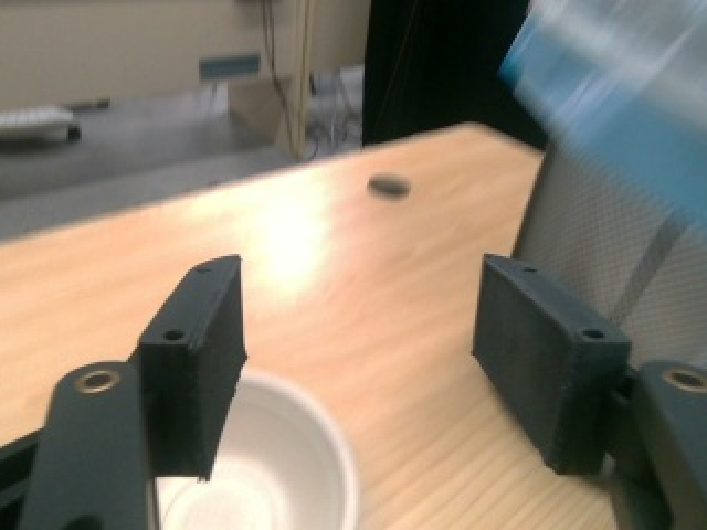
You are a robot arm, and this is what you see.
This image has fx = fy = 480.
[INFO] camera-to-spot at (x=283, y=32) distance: 156.2 cm
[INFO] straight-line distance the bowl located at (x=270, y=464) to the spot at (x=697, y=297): 21.6 cm
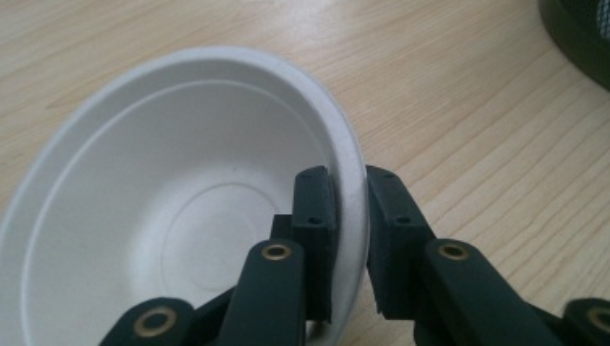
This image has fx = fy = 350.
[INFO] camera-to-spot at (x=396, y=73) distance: 21.0 cm
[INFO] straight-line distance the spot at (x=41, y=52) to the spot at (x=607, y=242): 34.3 cm
